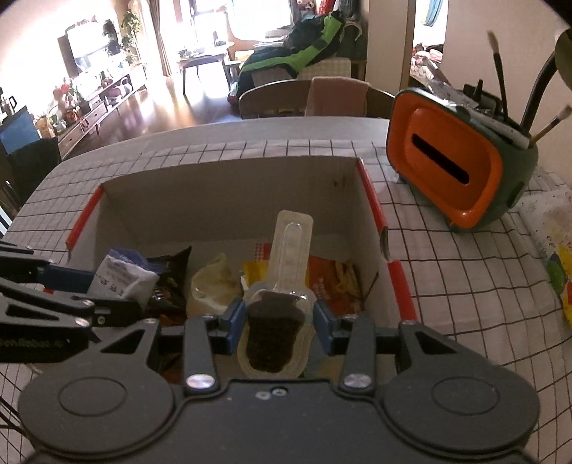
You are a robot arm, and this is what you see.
Relative to the camera, the spot at pixel (317, 49) is deeper than the orange-faced holder seen at (454, 167) by 116 centimeters.
The distance of the orange-faced holder seen at (454, 167) from the spot at pixel (189, 285) is about 34 centimeters.
The distance from the camera to the spot at pixel (287, 112) is 71 centimeters.
Out of the spot at pixel (172, 91) and the spot at pixel (189, 285), closest to the camera is the spot at pixel (189, 285).
